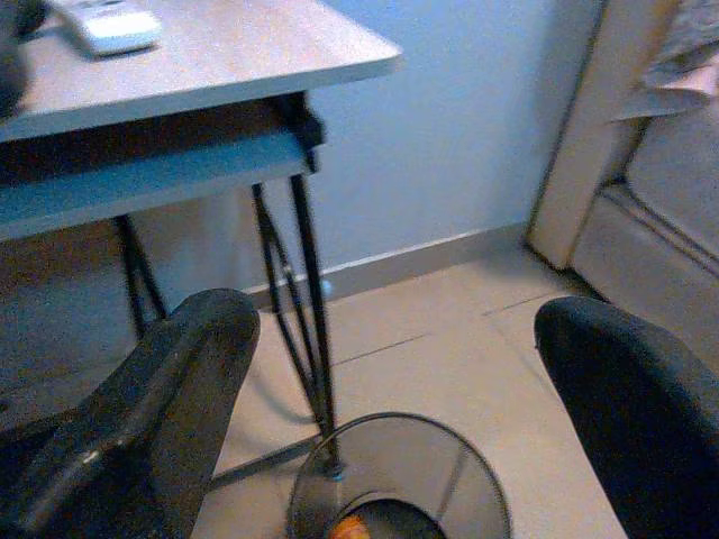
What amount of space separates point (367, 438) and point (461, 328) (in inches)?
16.72

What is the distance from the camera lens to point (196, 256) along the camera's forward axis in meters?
0.854

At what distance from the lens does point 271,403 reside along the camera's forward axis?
847 mm

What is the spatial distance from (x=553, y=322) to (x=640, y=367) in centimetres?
2.7

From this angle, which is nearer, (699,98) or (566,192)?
(699,98)

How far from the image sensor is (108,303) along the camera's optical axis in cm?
61.1

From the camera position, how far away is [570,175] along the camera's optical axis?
1009mm

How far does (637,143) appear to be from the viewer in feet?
2.966

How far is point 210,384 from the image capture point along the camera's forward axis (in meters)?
0.076

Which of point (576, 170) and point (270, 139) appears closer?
point (270, 139)

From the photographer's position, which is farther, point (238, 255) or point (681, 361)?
point (238, 255)

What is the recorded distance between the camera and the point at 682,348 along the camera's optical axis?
2.77 inches

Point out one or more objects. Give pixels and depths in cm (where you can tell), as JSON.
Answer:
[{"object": "blue wall", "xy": [461, 124]}, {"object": "round mesh bin", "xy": [399, 477]}, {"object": "white remote", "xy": [107, 25], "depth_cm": 30.5}, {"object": "tiled floor", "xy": [449, 337], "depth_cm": 99.7}, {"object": "worktop", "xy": [214, 62], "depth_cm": 30.4}]

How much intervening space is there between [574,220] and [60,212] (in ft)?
3.285

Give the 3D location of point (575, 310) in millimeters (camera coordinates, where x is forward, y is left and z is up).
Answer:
(90, -42, -8)

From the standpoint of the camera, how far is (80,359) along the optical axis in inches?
21.72

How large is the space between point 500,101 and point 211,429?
0.945 m

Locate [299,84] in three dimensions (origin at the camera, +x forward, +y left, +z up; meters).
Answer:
(0.296, 0.041, 0.120)
